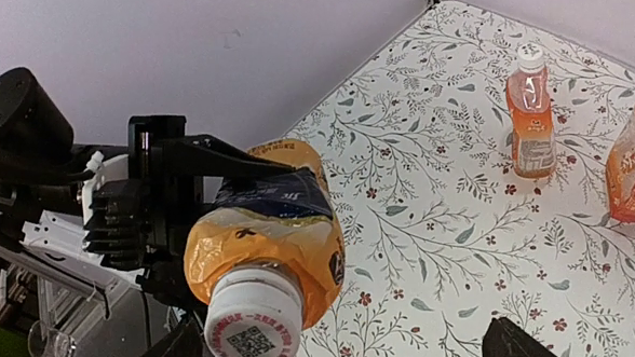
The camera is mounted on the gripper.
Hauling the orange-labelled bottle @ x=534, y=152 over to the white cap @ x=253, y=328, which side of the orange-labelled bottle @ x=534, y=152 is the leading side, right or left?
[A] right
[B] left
B
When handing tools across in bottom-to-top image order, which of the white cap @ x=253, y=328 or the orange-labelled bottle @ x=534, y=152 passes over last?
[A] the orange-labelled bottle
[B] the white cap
A
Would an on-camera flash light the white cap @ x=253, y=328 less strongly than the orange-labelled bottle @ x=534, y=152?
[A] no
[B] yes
A
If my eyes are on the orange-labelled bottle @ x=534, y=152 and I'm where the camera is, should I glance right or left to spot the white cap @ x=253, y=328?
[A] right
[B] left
B
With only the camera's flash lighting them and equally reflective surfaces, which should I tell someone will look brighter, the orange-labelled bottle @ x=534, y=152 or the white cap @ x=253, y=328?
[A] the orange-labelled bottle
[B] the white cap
B
